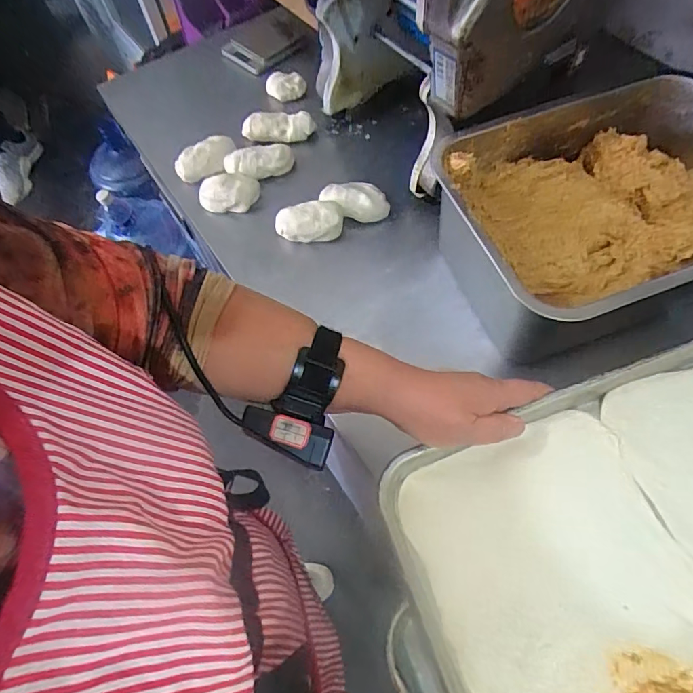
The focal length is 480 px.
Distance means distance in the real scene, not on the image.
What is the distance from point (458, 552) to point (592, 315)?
23.4 centimetres

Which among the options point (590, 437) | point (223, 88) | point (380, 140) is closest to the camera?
point (590, 437)

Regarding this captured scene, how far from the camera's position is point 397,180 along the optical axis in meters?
0.764

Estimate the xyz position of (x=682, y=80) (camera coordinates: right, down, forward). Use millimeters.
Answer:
(397, -315, 565)

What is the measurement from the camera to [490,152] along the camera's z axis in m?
0.577

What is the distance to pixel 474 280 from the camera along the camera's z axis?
1.970 feet

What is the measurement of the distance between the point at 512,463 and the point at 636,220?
0.324 metres

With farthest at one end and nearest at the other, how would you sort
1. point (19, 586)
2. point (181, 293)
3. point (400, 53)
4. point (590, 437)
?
point (400, 53), point (590, 437), point (181, 293), point (19, 586)

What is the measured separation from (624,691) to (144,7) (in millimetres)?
1563

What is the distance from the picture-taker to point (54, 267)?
265 mm

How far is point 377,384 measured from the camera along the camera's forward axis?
0.357 metres

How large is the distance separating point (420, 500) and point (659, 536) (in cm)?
17.4

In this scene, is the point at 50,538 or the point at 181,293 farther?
the point at 181,293

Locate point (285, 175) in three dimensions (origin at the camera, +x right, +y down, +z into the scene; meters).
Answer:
(-0.093, -0.264, 0.737)

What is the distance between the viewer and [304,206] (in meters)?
0.648

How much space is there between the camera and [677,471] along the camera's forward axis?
369mm

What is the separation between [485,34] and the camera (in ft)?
1.555

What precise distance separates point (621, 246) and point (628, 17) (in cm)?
51.4

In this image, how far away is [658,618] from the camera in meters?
0.327

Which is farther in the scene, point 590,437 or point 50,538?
point 590,437

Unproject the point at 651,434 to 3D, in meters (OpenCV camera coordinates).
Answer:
(0.243, 0.070, 0.381)

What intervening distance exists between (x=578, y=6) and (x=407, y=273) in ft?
1.143

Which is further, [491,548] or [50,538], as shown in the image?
[491,548]
